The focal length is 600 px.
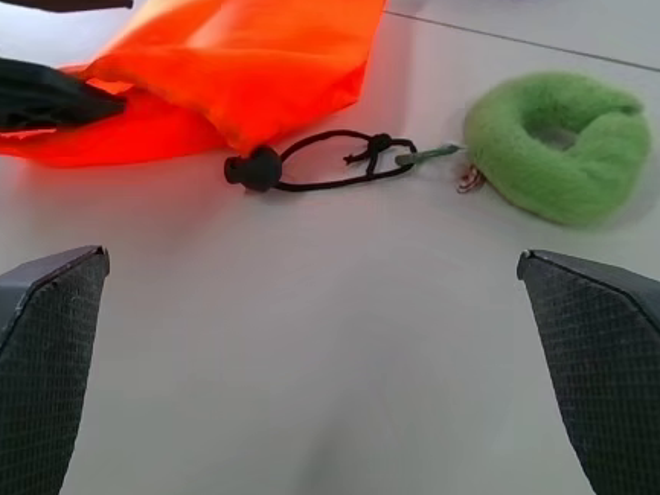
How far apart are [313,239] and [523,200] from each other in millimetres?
72

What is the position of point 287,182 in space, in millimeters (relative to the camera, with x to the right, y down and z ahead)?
(-17, -26, 235)

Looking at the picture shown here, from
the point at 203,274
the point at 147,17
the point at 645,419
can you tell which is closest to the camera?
the point at 645,419

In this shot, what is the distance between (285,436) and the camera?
15.8 cm

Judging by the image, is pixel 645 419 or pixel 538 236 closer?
pixel 645 419

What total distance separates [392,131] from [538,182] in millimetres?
74

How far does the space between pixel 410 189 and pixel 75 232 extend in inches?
5.04

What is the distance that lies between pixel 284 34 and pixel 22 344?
22.0 cm

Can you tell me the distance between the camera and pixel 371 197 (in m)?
0.228

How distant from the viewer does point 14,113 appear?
0.203 meters

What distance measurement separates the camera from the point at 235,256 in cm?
20.8

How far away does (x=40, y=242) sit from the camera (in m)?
0.218

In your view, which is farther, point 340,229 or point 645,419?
point 340,229

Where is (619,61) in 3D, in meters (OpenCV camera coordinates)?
(0.132, -0.085, 0.287)

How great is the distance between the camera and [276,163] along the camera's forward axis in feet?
0.744

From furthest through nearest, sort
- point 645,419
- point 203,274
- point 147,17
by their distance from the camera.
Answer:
point 147,17 > point 203,274 > point 645,419

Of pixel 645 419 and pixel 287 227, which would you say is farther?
pixel 287 227

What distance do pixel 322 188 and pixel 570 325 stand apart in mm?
148

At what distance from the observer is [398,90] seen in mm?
282

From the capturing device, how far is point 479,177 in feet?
0.751

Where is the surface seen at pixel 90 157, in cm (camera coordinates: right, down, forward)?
(-9.7, -3.6, 23.4)

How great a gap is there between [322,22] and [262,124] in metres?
0.071

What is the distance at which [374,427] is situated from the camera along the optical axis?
159 mm
